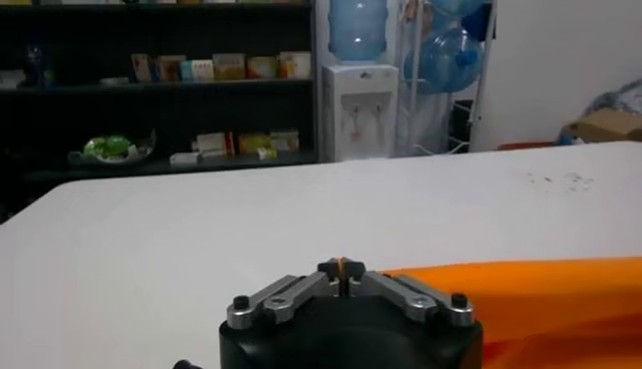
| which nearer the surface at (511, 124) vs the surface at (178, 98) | the surface at (178, 98) |
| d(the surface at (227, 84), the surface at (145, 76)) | 46 cm |
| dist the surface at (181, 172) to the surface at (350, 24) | 105 cm |
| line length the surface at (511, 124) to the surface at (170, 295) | 226 cm |
